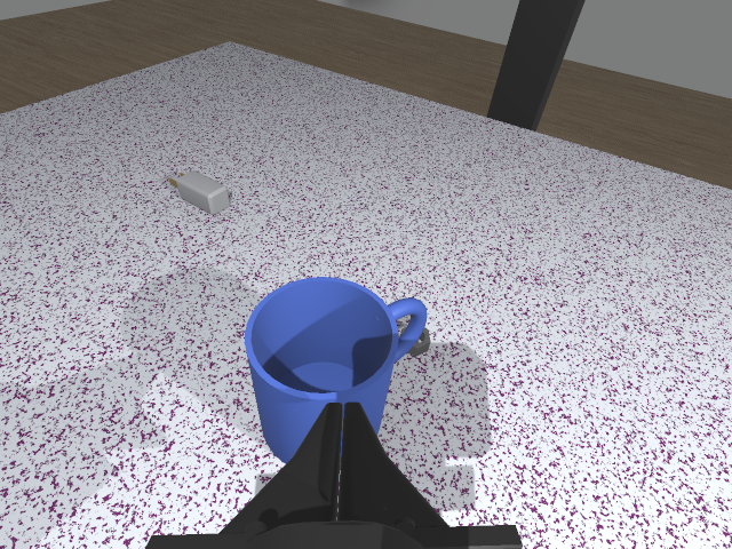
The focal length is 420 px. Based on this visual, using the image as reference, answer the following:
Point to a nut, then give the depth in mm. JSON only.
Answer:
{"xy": [420, 345], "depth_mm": 291}

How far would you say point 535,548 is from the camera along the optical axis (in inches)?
8.58

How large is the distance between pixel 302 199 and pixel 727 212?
0.47 meters

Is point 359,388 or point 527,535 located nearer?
point 359,388

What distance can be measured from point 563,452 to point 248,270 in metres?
0.26

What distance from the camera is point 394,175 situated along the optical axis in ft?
1.53

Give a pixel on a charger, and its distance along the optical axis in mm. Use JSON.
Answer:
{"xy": [201, 191], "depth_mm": 379}

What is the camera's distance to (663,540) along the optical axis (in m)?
0.23

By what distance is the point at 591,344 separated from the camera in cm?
31.7

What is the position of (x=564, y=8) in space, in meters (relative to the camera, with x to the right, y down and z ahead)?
(0.632, -0.847, 1.350)

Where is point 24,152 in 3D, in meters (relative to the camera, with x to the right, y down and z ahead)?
(-0.355, -0.127, 0.442)

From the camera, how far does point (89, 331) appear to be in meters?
0.29

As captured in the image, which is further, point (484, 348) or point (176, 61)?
point (176, 61)

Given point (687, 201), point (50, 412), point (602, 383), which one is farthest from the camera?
point (687, 201)

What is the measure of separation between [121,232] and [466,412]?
315 millimetres

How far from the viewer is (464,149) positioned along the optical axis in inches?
20.65

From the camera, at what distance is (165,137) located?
1.596 feet

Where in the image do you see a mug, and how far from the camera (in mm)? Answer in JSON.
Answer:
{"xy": [324, 353], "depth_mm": 277}

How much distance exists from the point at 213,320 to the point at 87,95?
438mm

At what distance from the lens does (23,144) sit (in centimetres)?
45.2
